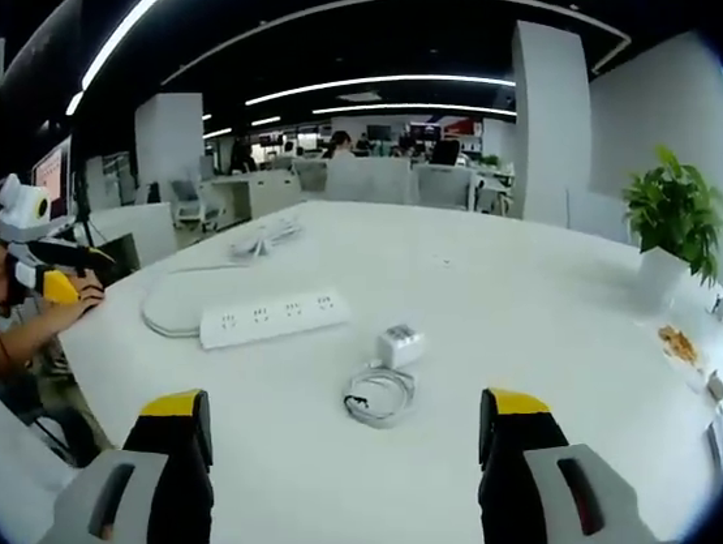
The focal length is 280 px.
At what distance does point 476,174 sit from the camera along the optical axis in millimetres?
1722

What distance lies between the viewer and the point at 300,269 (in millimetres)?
544

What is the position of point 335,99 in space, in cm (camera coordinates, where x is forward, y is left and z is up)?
(468.9, 46.8, 342.4)

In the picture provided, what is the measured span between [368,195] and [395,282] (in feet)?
3.11

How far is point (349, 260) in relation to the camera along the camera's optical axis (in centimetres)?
58.4

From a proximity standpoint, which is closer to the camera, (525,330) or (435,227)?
(525,330)

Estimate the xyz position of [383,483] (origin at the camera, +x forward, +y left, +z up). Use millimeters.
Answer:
(168, -20, -164)

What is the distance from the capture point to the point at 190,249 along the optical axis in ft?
2.28

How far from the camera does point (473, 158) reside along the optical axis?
477.8 centimetres

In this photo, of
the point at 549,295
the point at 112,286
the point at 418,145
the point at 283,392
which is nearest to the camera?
the point at 283,392

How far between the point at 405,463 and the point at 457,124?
571.7cm

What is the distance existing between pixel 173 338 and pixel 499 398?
406 mm

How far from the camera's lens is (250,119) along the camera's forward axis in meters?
4.73

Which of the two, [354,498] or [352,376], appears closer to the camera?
[354,498]

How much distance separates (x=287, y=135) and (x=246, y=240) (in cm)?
506.9

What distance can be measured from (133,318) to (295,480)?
412 millimetres

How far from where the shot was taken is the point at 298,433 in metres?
0.21

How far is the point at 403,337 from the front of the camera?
28.9cm

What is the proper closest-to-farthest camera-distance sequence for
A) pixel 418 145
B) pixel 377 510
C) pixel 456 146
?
pixel 377 510 → pixel 456 146 → pixel 418 145

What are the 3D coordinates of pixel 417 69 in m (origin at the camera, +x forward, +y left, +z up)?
(3.721, -1.015, 3.456)

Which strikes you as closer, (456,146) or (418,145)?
(456,146)

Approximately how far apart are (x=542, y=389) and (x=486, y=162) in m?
5.48

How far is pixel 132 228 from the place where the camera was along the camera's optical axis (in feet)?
5.07
